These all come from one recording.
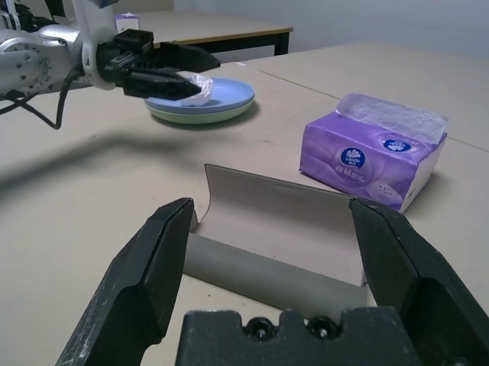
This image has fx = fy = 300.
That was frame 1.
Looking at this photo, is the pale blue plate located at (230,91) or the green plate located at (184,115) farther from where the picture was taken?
The pale blue plate.
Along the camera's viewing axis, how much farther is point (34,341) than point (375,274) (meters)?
0.094 meters.
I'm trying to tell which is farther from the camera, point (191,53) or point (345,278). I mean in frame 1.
Point (191,53).
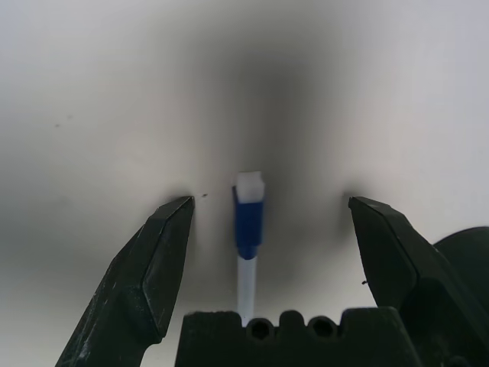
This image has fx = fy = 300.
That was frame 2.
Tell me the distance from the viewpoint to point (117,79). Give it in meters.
0.099 meters.
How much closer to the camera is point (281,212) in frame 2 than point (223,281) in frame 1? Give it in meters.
0.077 meters.
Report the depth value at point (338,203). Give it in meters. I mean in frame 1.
0.245 meters.
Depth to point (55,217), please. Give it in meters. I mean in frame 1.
0.294 meters.
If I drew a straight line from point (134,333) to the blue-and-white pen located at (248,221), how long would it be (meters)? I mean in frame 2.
0.069 meters.
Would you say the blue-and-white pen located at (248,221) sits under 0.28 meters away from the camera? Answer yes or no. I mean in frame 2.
Yes.
